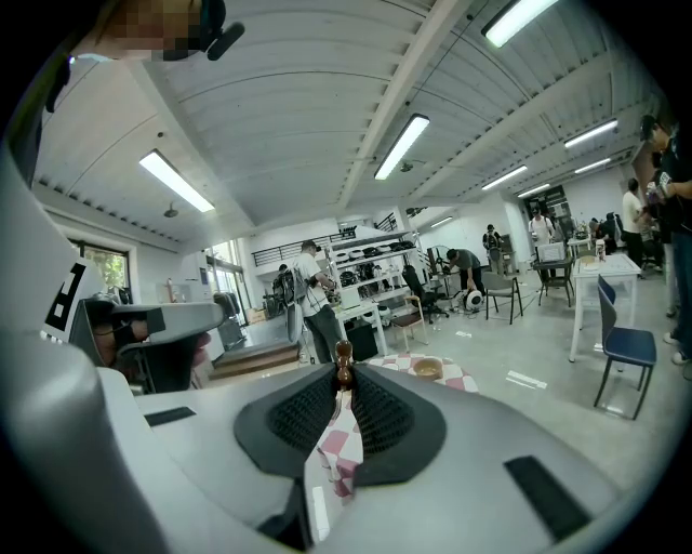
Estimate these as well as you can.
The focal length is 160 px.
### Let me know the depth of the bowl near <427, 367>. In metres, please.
About 0.60m.

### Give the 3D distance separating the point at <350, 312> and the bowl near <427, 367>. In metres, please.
About 1.42m.

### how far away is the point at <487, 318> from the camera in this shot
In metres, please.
About 2.07m.

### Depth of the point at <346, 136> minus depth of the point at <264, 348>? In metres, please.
About -1.34m.

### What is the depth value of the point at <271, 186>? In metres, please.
About 2.26m.

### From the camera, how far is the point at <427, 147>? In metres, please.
About 2.08m.

